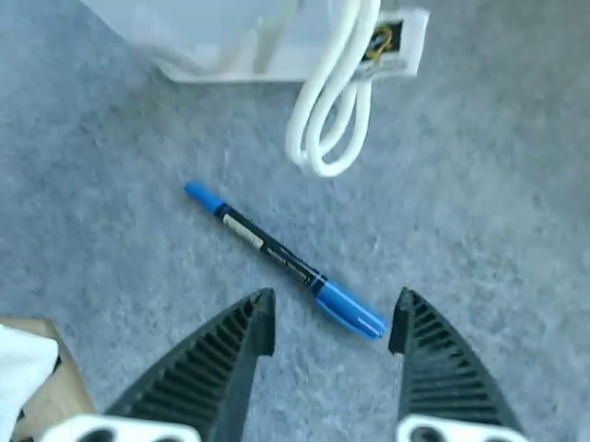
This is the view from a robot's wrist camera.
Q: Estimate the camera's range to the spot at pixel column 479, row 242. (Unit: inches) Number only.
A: 9.5
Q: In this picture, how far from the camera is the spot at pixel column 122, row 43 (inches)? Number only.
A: 11.3
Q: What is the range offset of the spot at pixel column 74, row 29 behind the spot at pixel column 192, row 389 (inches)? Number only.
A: 8.0
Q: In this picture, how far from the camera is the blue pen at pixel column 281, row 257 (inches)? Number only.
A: 8.8
